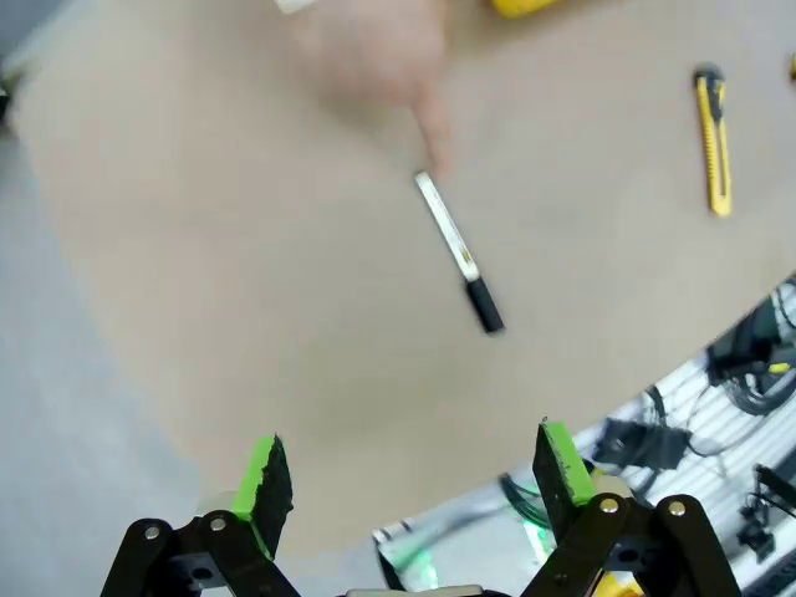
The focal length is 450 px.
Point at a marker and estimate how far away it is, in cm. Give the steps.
Location: (458, 250)
Opposite edges: (422, 171), (496, 332)
Apparent span = √((496 − 422)² + (332 − 171)²) = 177 px
Real span ≈ 13.6 cm
Depth = focal length × real span / apparent span = 450 × 13.6 / 177 = 34.6 cm
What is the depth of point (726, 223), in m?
0.34
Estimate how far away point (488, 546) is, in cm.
48.9
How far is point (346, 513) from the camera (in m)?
0.38
